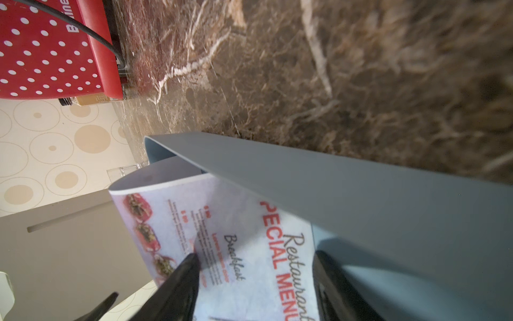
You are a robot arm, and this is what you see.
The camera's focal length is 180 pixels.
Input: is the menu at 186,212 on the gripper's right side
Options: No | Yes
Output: No
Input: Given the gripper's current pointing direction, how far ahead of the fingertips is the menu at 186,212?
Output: 0.007 metres
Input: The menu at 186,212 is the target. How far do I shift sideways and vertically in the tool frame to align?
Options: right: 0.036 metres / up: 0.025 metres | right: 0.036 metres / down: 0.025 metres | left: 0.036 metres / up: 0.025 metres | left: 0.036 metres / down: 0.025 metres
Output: left: 0.036 metres / up: 0.025 metres
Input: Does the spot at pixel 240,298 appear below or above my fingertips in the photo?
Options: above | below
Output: below
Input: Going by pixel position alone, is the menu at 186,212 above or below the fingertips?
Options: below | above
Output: above
